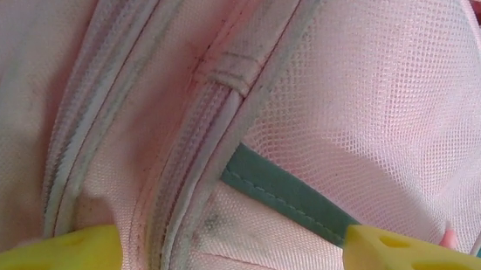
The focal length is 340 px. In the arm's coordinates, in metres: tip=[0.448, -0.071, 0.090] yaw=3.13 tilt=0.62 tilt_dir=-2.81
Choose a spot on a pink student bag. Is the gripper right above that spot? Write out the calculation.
Pink student bag: pixel (233, 84)
Spot straight below the gripper: (231, 244)
Gap right in the picture ≈ -0.003 m
Gap up in the picture ≈ 0.045 m
Picture right, in the arm's axes = (cos(yaw), sin(yaw)) = (cos(3.13), sin(3.13)) = (-1.000, 0.012)
Picture up, in the arm's axes = (-sin(yaw), cos(yaw)) = (-0.012, -1.000)
Move = gap right × picture right + gap up × picture up = -0.003 × (-1.000, 0.012) + 0.045 × (-0.012, -1.000) = (0.002, -0.045) m
Target = tip + move = (0.448, -0.071) + (0.002, -0.045) = (0.450, -0.116) m
Length of the move = √(0.002² + (-0.045)²) = 0.045 m
Lined up (within 0.02 m)? 0.045 ≥ 0.02, so no
